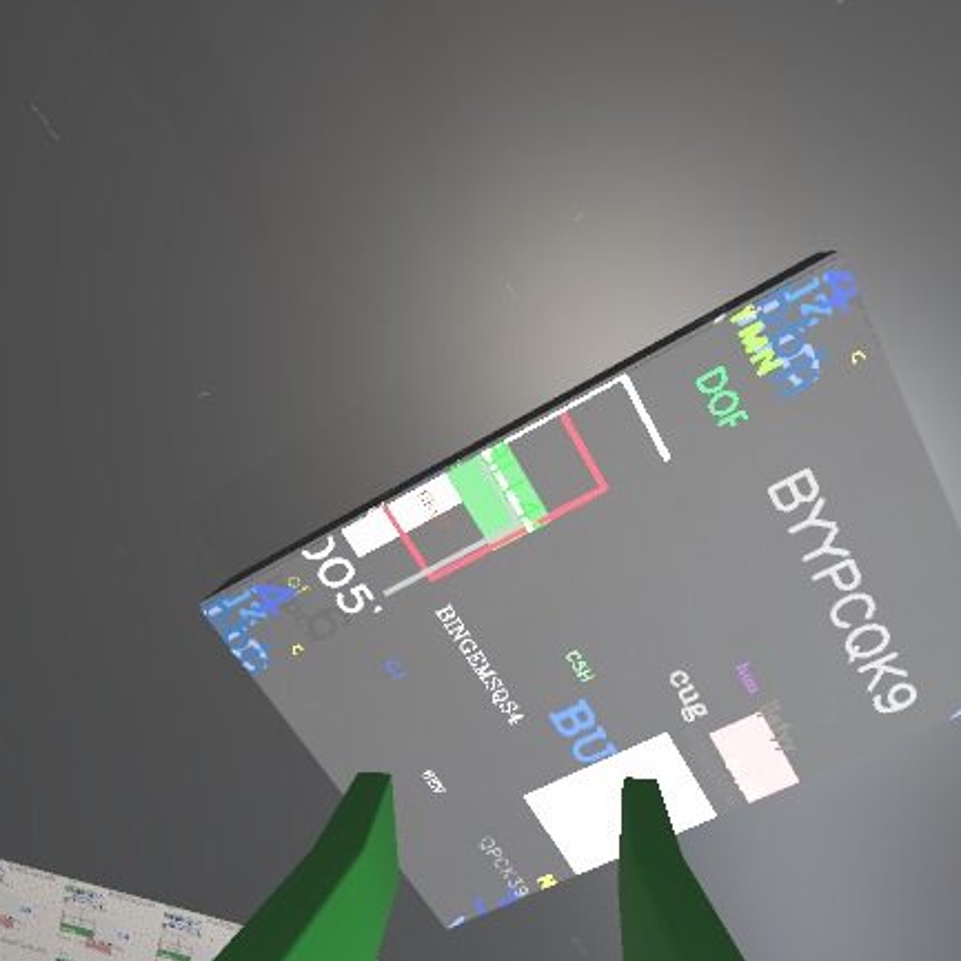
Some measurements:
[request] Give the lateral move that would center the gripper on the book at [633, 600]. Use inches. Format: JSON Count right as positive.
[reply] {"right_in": 1.0}
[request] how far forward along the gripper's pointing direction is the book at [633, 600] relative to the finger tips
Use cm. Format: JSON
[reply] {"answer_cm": 6.5}
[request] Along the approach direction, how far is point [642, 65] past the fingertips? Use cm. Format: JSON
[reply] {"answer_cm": 8.5}
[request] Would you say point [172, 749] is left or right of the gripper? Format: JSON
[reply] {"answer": "left"}
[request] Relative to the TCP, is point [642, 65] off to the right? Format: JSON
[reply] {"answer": true}
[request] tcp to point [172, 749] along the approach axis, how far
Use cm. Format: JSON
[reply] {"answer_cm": 8.5}
